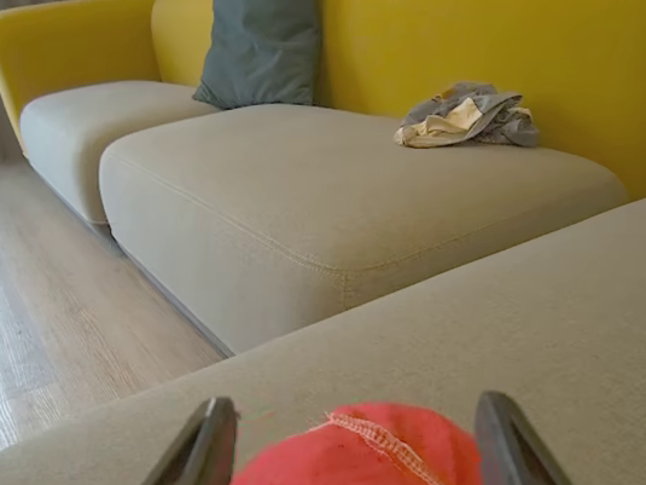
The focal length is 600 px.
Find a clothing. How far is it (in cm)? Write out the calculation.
Location: (472, 113)
Endpoints: (407, 114), (530, 114)
Size in pixels = 530 − 407 = 123 px
Physical size ≈ 18.7 cm
Distance = focal length × physical size ÷ size in pixels = 600 × 18.7 ÷ 123 = 91.2 cm
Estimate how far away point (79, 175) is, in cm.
155.2
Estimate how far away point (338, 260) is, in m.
0.674
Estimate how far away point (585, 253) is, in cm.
57.4
